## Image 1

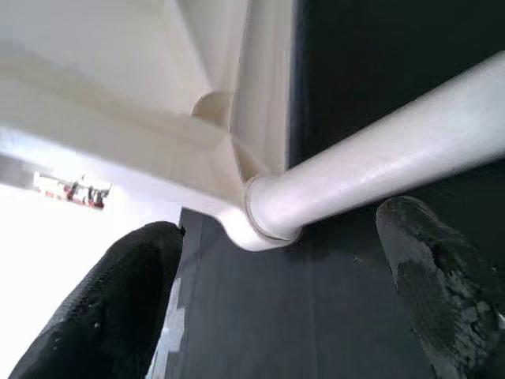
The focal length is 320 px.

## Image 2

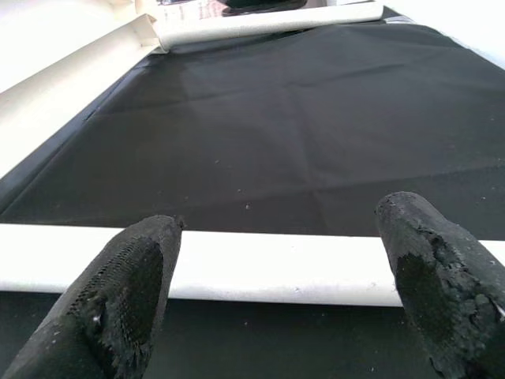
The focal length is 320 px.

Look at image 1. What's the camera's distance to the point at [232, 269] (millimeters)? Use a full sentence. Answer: In camera coordinates, the point at [232, 269] has a depth of 385 millimetres.
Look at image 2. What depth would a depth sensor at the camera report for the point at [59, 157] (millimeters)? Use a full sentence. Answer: The depth of the point at [59, 157] is 373 millimetres.
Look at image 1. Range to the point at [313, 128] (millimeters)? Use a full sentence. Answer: The scene depth at the point at [313, 128] is 276 millimetres.
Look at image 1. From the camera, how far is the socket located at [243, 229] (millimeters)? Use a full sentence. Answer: Along the camera's viewing axis, the socket located at [243, 229] is 231 millimetres out.
